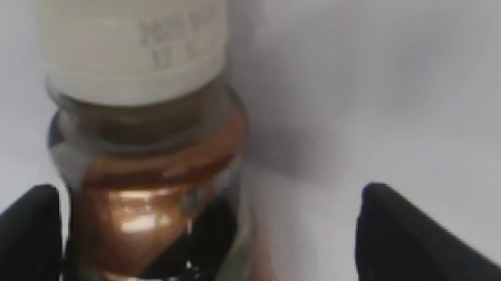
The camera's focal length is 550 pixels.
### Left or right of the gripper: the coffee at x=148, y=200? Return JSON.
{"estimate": "left"}

